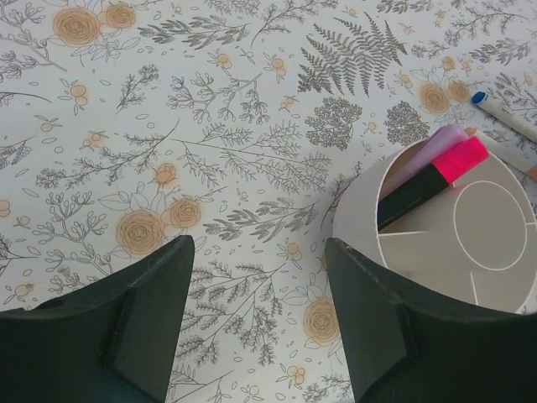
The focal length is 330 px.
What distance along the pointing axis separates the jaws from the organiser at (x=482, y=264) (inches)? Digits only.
1.4
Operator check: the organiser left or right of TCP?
right
